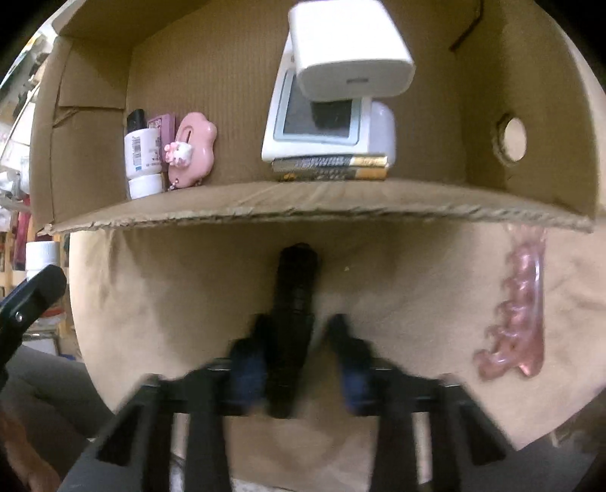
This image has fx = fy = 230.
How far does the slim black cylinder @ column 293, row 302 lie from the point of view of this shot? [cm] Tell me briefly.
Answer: Its depth is about 10.4 centimeters.
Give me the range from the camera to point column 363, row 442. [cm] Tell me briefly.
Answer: It's 9.6 centimeters away.
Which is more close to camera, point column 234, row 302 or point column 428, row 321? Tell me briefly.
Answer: Point column 428, row 321 is nearer.
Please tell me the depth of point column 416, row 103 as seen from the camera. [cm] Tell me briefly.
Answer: I'd say 9.5 centimeters.
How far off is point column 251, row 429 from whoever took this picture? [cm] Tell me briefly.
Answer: Depth: 11.0 centimeters.
